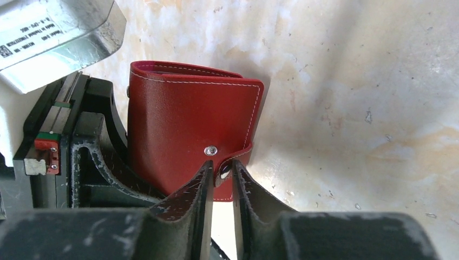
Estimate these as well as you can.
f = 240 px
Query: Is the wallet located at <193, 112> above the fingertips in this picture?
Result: yes
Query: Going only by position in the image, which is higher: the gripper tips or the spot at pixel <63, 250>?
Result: the gripper tips
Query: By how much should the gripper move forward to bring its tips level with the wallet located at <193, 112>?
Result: about 0.014 meters
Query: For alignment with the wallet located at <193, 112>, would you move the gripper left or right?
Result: left
